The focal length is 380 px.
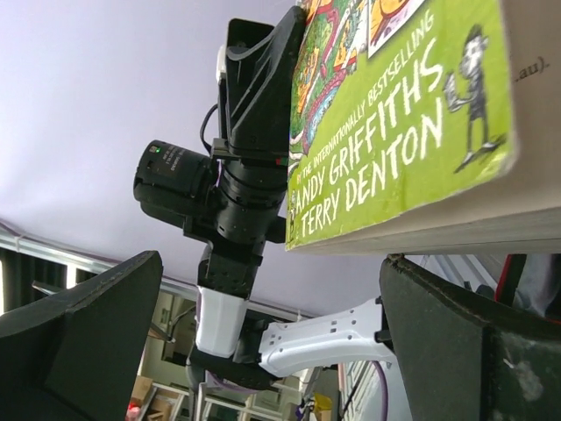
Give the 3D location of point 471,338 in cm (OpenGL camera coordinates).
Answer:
(4.1, -2.8, -8.1)

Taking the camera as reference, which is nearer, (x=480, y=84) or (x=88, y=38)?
(x=480, y=84)

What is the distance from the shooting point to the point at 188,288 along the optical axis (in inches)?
29.81

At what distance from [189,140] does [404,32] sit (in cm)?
64.1

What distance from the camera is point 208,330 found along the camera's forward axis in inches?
18.32

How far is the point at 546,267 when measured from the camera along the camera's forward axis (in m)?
0.30

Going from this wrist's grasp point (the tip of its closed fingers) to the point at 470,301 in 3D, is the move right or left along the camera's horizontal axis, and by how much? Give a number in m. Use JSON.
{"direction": "right", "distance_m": 0.052}

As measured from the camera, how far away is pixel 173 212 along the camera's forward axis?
12.64 inches

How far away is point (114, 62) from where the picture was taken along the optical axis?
644 millimetres

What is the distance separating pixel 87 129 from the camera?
693 mm

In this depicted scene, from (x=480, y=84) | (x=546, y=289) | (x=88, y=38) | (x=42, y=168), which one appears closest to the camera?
(x=480, y=84)

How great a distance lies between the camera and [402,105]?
77mm

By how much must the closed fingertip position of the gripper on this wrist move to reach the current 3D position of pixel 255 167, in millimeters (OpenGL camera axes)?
(-12, 49, -112)

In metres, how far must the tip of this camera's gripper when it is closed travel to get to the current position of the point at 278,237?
0.20

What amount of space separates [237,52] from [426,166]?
22.3 centimetres

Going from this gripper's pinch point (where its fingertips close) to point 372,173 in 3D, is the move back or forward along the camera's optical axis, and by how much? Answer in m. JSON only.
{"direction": "back", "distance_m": 0.062}

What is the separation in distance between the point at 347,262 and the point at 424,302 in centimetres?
64.6

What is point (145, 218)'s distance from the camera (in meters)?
0.75

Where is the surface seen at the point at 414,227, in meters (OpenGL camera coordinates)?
(0.027, -0.003, -0.077)

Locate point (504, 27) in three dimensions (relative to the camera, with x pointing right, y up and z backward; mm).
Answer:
(31, 25, -53)

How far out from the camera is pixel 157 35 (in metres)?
0.62

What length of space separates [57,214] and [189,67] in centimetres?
41.1

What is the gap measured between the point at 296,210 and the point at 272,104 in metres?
0.08

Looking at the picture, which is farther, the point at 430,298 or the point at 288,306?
the point at 288,306

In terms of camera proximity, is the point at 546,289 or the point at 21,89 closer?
the point at 546,289

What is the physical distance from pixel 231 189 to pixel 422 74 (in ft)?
0.75

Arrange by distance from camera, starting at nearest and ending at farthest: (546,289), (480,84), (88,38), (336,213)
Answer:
1. (480,84)
2. (336,213)
3. (546,289)
4. (88,38)
